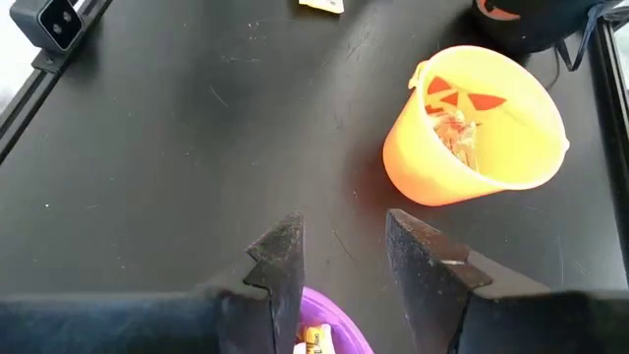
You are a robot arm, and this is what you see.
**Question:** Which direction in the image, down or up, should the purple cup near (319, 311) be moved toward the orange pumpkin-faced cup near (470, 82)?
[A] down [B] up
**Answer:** [B]

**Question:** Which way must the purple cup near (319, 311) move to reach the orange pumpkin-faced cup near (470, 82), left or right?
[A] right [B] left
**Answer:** [A]

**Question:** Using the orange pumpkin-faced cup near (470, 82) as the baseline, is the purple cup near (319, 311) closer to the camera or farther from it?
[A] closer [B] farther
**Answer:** [A]

